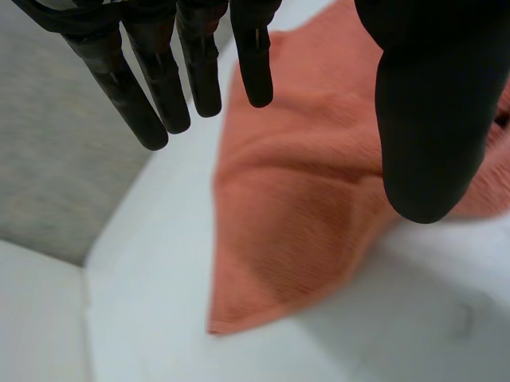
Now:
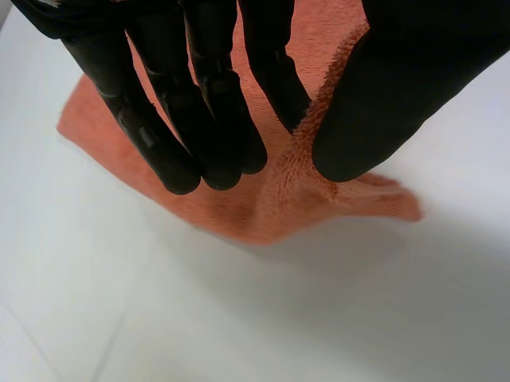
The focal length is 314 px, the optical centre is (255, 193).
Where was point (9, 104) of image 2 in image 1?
[179, 158]
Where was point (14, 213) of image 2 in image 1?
[165, 263]
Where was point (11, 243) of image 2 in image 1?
[156, 296]
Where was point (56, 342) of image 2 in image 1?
out of view
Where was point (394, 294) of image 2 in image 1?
out of view
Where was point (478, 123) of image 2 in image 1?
out of view
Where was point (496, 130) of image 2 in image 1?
out of view
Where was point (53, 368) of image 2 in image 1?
out of view
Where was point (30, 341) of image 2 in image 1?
out of view
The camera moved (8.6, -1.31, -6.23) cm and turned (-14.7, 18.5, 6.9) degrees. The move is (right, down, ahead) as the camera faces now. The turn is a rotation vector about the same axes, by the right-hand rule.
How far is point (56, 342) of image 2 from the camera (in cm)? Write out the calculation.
Match in image 1: out of view, so can't triangulate
Depth by eye ~ 28.3 cm
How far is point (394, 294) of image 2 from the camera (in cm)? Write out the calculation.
Match in image 1: out of view, so can't triangulate
Depth by eye ~ 16.0 cm
